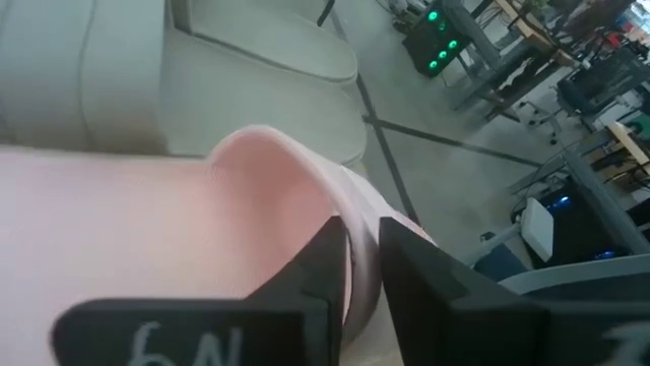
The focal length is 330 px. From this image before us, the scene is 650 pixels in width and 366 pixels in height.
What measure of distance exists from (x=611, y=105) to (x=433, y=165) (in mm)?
2802

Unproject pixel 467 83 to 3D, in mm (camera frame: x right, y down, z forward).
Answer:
(1398, -954, 3200)

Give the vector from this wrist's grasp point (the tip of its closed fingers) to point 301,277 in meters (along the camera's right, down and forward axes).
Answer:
(-0.015, 0.001, -0.043)

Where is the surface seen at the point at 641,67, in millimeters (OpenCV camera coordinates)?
(3273, -1176, 3369)

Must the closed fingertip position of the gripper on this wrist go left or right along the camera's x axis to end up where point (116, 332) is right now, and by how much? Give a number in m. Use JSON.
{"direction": "left", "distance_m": 0.032}

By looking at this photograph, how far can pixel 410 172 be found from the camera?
2.174 meters

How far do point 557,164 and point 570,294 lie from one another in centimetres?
218.2

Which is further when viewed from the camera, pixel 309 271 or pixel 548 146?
pixel 548 146

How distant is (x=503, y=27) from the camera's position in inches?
121.33

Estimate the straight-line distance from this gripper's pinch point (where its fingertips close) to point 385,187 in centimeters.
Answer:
187.6

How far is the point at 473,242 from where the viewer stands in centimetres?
209.1

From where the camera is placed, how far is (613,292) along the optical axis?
2.639 feet

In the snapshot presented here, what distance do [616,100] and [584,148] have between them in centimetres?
165.8

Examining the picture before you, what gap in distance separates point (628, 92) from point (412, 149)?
2.961 meters

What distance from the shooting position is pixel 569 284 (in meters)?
0.857

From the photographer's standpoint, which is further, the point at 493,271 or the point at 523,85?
the point at 523,85

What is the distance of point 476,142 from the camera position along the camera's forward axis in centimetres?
300.9

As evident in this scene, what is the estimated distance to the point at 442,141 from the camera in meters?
2.664

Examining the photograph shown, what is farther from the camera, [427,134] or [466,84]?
[466,84]

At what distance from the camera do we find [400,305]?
80 millimetres

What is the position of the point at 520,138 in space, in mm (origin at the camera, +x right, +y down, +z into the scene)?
(2210, -483, 3687)

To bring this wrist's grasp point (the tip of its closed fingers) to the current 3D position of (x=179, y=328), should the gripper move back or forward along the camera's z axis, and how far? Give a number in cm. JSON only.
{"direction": "back", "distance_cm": 7.5}

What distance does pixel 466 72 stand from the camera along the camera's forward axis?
321.9 centimetres

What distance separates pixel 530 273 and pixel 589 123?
392.2cm

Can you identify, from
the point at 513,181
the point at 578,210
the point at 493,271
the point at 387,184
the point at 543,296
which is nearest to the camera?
the point at 543,296

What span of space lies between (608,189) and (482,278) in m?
3.093

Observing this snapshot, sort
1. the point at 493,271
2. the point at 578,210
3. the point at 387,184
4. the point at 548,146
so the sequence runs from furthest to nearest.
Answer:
1. the point at 548,146
2. the point at 578,210
3. the point at 387,184
4. the point at 493,271
